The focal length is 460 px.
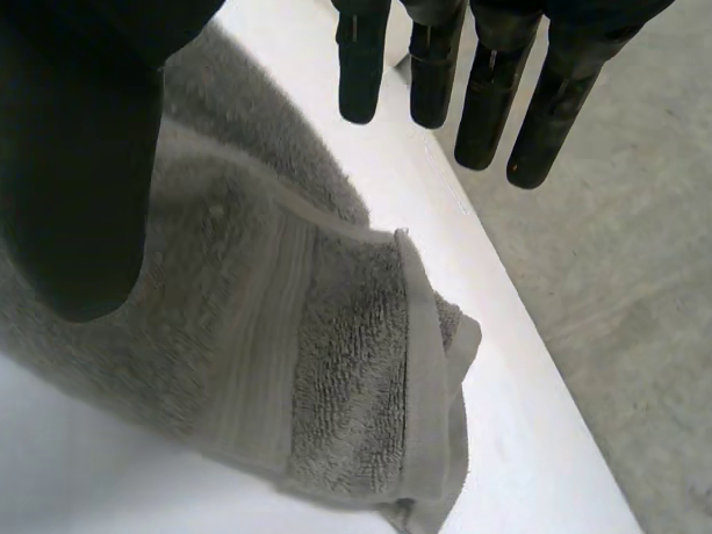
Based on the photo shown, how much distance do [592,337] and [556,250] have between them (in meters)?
0.12

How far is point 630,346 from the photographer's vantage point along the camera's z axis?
523 mm

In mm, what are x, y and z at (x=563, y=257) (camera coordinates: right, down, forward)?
(268, -13, 593)

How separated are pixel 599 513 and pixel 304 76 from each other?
1.748ft

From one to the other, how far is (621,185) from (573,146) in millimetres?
87

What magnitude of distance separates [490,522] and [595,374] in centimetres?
32.5

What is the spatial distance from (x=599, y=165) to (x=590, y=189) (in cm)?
3.3

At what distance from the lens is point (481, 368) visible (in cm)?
40.2

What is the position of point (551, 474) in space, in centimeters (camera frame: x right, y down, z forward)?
(16.7, 17.7, 39.2)

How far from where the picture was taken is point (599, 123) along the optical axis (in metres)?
0.60

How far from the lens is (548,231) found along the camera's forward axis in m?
0.61

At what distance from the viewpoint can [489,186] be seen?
2.252ft

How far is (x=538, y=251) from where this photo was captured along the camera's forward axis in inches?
24.30

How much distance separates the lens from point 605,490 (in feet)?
1.53

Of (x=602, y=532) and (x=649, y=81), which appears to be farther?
(x=649, y=81)

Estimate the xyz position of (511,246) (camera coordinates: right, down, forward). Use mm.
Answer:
(217, -28, 643)

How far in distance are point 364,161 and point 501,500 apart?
336 millimetres

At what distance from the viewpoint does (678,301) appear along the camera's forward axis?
1.649 feet

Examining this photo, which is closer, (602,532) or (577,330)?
(602,532)

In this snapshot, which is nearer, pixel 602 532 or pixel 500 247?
pixel 602 532

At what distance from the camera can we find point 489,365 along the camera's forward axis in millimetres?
420
